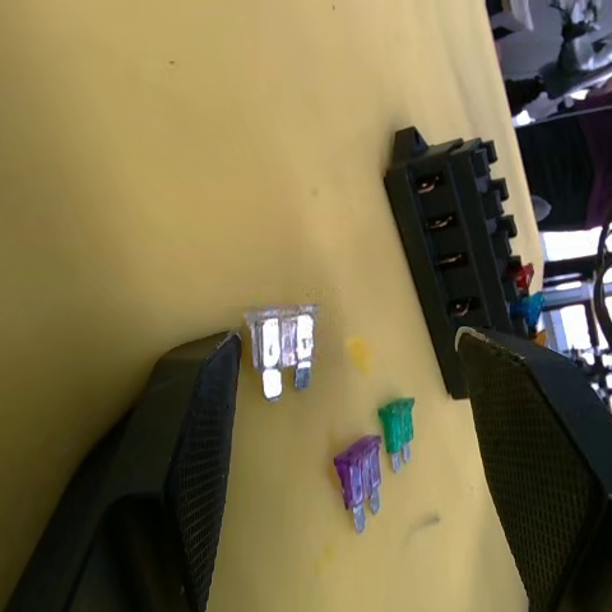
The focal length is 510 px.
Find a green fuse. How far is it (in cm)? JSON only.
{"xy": [397, 415], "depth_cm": 14.8}
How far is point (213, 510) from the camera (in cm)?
7.0
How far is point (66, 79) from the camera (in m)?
0.078
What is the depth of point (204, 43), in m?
0.106
